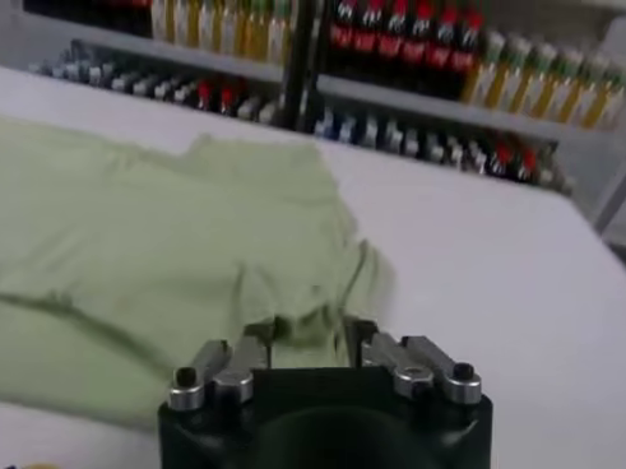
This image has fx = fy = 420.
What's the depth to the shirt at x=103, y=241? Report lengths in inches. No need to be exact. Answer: 14 inches
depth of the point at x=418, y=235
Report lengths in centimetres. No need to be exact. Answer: 47 centimetres
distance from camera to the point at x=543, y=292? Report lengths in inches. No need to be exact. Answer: 17 inches
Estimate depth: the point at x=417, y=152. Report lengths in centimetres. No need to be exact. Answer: 142 centimetres
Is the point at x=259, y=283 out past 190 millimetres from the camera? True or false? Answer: true
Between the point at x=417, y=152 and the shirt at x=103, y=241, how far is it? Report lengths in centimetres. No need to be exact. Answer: 121 centimetres
